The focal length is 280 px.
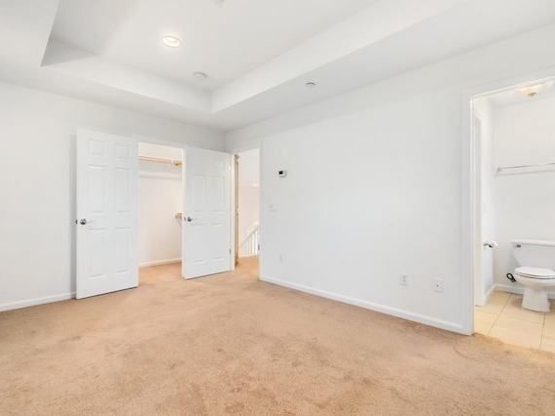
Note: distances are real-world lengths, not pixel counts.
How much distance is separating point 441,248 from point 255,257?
4.45 meters

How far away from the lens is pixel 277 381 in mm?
1776

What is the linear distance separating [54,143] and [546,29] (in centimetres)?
482

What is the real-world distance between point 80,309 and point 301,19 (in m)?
3.64

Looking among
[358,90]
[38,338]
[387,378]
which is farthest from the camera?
[358,90]

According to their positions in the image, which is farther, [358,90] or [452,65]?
[358,90]

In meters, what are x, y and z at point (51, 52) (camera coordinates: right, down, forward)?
(-2.18, -1.50, 2.75)

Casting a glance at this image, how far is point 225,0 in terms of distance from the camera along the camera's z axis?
220 cm

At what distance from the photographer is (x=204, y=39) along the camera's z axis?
2717 mm

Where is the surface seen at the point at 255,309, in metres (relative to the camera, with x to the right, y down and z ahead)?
(-0.24, 1.10, 3.07)

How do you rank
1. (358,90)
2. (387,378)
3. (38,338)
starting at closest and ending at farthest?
(387,378), (38,338), (358,90)

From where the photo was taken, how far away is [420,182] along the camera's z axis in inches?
106

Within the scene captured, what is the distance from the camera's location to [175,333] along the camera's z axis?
2.46 meters

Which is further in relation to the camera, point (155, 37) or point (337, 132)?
point (337, 132)

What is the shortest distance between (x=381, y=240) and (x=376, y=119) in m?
1.29

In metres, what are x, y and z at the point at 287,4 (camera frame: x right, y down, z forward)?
(0.08, -1.62, 2.25)

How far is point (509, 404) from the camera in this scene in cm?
155

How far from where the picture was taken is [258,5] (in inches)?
89.0

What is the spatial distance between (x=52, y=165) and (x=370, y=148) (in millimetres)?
3674

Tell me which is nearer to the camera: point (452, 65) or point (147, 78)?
point (452, 65)

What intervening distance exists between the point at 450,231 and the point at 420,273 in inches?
19.2

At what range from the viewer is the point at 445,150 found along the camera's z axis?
99.5 inches

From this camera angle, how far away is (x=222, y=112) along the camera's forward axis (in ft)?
13.0
